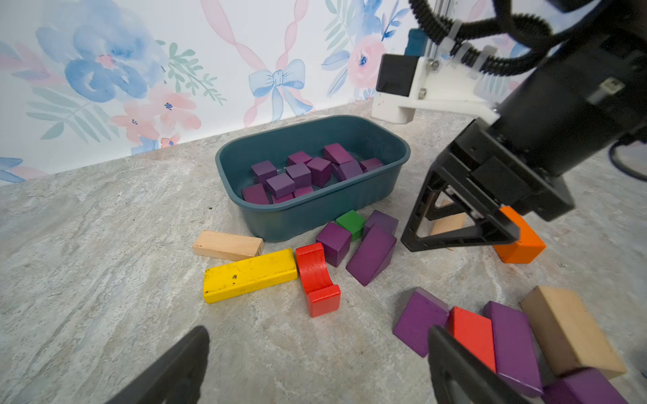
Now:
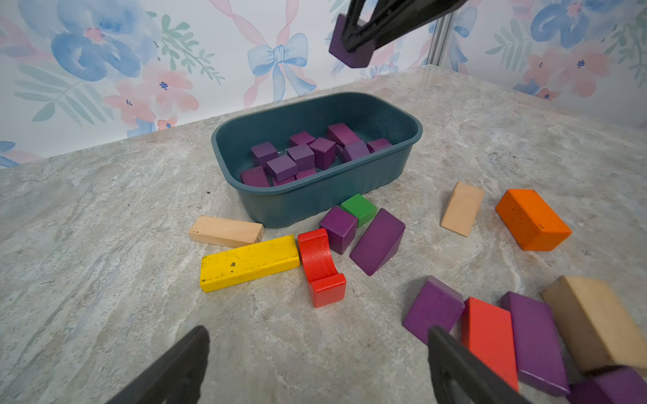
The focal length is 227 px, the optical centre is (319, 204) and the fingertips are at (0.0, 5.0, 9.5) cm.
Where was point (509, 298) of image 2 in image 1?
[490, 307]
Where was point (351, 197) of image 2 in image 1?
[346, 213]
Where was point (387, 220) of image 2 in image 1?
[380, 235]
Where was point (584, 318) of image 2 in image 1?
[556, 325]
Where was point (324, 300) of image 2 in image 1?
[320, 310]
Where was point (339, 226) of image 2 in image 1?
[334, 240]
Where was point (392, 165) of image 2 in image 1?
[383, 183]
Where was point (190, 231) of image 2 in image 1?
[193, 245]
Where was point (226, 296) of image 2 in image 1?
[228, 307]
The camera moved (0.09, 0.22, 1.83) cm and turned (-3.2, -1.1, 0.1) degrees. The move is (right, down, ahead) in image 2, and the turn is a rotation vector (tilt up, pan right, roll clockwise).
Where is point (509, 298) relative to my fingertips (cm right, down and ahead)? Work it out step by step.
In image 1: (490, 307)
Lens distortion: small
Without the rotation = (490, 307) rotated by (3.2, 1.1, -0.1) degrees = (493, 293)
Disparity in x = 493 − 509 = -16 px
Pixels from centre = 493 − 319 = 174 px
Depth = (focal length × move right − pixels from centre × move ahead) ÷ disparity = (227 × 0.09 − 174 × 1.83) ÷ (-16) = (20.43 − 318.42) ÷ (-16) = -297.99 ÷ (-16) = 18.6 cm
Right of the camera ≈ 15.7 cm
Down from the camera ≈ 7.2 cm
From the fingertips = (right, down, depth) − fingertips = (15.7, 7.2, 18.6) − (0.0, 5.0, 9.5) = (15.7, 2.2, 9.1) cm
Would closing now pinch that exact spot? no
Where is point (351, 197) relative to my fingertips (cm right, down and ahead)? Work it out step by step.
In image 1: (346, 213)
Lens distortion: small
Without the rotation = (346, 213) rotated by (3.2, 1.1, -0.1) degrees = (350, 200)
Disparity in y = 200 − 197 = 3 px, too small to triangulate
Estimated depth ≈ 27.5 cm
Right of the camera = (x − centre x) × depth ÷ focal length = (351 − 319) × 27.5 ÷ 227 = 3.9 cm
Down from the camera = (y − centre y) × depth ÷ focal length = (197 − 204) × 27.5 ÷ 227 = -0.8 cm
From the fingertips = (right, down, depth) − fingertips = (3.9, -0.8, 27.5) − (0.0, 5.0, 9.5) = (3.9, -5.8, 18.0) cm
Would closing now pinch that exact spot? no
